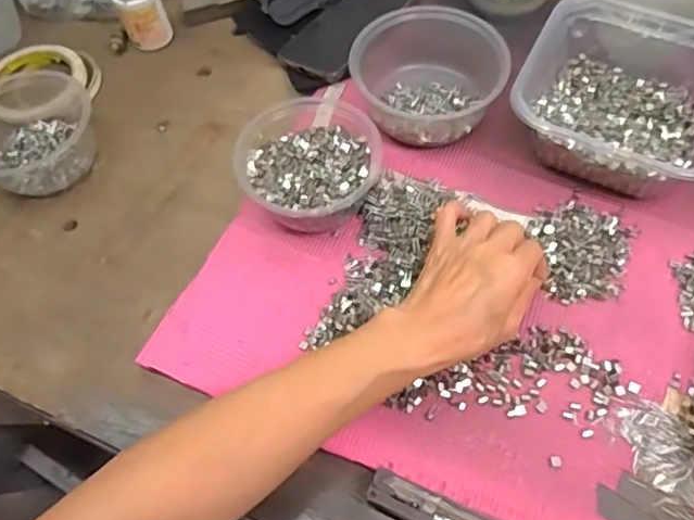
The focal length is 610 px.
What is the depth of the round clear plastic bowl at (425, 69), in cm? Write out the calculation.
Edge pixels: (347, 65), (511, 65)
True size: about 14.8 cm
Apparent size = 511 - 347 = 164 px
Depth = focal length * true size / apparent size = 610 * 14.8 / 164 = 55.0 cm
